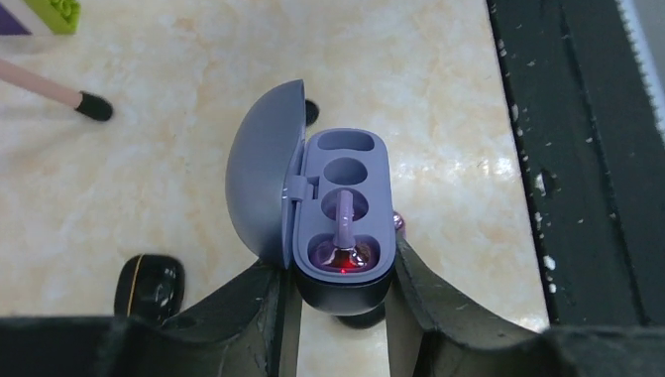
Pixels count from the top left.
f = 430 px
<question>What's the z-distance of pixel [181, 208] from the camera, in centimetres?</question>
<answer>About 33 centimeters from the camera.</answer>
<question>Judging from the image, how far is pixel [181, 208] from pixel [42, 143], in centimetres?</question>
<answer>I get 13 centimeters.</answer>
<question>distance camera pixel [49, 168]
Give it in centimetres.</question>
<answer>34 centimeters.</answer>
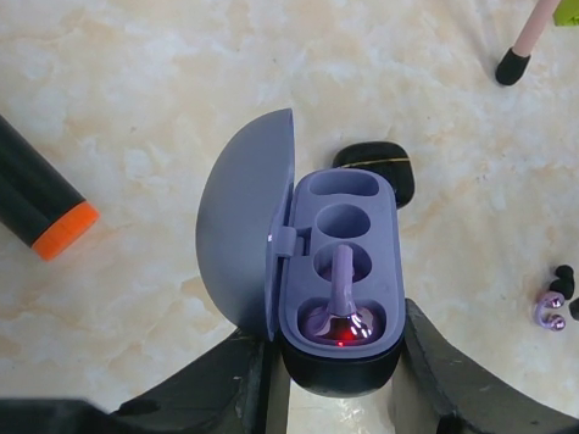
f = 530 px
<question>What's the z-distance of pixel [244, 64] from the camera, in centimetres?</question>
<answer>About 33 centimeters from the camera.</answer>
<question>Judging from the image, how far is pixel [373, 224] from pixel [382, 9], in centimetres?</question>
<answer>I get 29 centimeters.</answer>
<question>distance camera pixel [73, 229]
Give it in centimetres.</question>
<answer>25 centimeters.</answer>
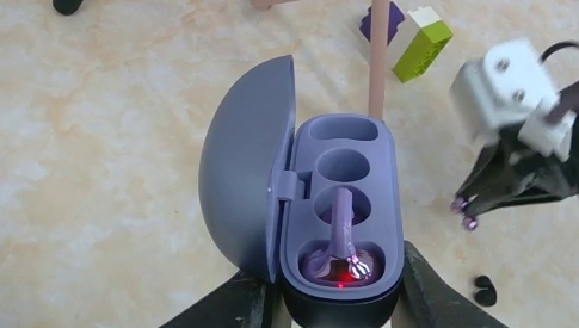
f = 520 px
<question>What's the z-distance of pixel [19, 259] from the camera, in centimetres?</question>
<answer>About 35 centimeters from the camera.</answer>
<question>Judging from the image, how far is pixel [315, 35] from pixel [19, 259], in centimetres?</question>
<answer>I get 33 centimeters.</answer>
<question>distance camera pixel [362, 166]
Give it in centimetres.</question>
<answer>13 centimeters.</answer>
